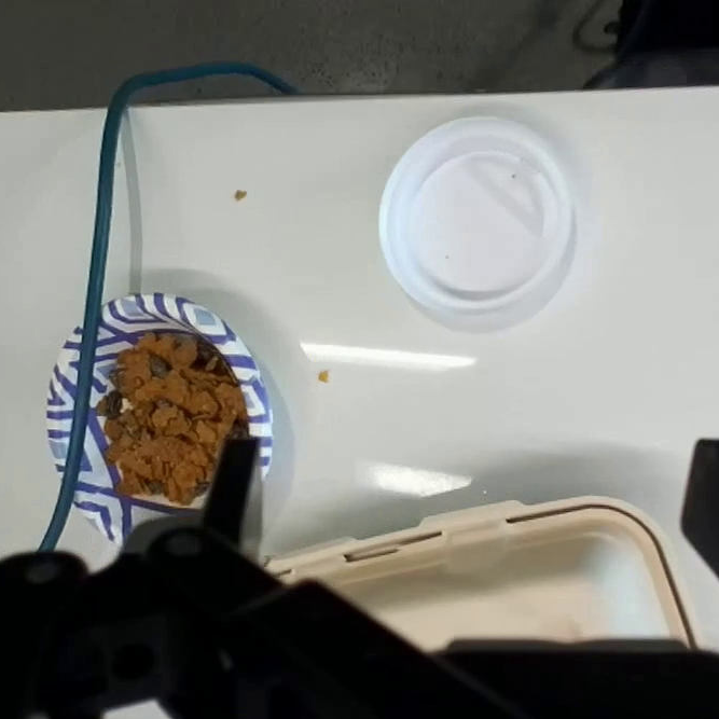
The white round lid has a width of 9 cm.
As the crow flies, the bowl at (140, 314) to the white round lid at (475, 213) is 19 cm.
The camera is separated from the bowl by 44 cm.
